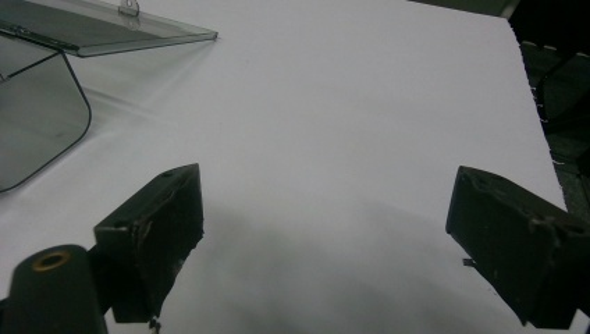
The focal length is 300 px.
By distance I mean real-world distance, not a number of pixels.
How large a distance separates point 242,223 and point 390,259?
0.067m

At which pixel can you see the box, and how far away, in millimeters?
(34, 117), 164 millimeters

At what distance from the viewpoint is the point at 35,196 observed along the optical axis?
136mm

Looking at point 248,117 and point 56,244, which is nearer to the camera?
point 56,244

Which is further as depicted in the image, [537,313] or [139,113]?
[139,113]

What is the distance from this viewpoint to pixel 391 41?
10.78 inches

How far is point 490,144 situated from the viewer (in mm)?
186

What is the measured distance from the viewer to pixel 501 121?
20.2cm

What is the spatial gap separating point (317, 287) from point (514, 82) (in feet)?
0.766

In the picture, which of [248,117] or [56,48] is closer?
[56,48]

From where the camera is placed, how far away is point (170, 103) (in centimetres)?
18.8

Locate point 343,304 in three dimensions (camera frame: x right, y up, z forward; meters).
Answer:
(0.019, -0.053, 0.116)

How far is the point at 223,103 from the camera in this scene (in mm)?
193

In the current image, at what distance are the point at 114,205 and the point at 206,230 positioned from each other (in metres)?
0.044

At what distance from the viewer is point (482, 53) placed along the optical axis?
0.268 m

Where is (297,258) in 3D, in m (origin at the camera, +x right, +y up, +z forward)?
(0.001, -0.038, 0.127)

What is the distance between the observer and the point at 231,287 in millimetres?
118

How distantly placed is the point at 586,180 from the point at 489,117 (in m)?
0.960
